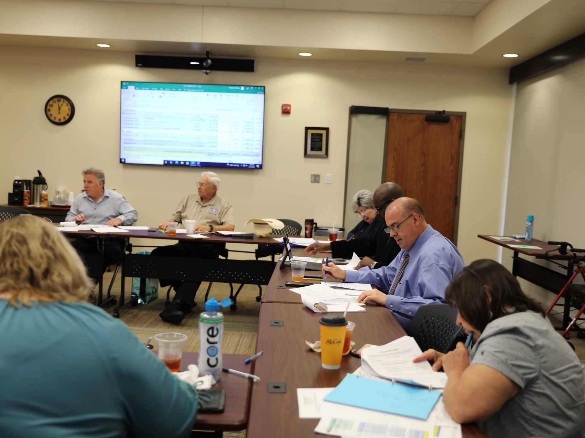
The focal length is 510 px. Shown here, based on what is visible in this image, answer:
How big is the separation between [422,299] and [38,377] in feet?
5.71

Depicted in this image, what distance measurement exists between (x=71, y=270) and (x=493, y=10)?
5.30 metres

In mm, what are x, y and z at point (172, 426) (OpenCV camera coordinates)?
(-258, 446, 1088)

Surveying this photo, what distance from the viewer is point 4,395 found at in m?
0.92

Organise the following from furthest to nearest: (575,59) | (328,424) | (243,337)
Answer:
(575,59) → (243,337) → (328,424)

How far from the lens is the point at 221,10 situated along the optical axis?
5811 millimetres

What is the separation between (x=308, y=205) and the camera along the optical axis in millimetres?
6582

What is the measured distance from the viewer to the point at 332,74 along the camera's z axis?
6435mm

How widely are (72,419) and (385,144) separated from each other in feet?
19.5

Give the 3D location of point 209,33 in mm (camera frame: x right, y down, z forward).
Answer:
(-953, -2139, 5829)

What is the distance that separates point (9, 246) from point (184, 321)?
3591mm

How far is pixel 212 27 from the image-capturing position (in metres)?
5.82

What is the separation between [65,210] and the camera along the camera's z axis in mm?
6081

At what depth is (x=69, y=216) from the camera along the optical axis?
515cm

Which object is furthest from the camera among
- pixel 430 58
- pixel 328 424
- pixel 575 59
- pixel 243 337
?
pixel 430 58

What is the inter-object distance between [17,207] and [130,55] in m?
2.44

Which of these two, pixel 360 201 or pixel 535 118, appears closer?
pixel 360 201

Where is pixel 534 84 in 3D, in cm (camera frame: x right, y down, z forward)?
(278, -155, 589)

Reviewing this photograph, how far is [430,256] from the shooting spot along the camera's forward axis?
8.06 feet

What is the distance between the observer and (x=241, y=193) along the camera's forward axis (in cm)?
656

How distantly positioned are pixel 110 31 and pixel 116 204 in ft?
6.93

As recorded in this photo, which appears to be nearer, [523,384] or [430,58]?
[523,384]

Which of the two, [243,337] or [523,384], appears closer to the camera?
[523,384]
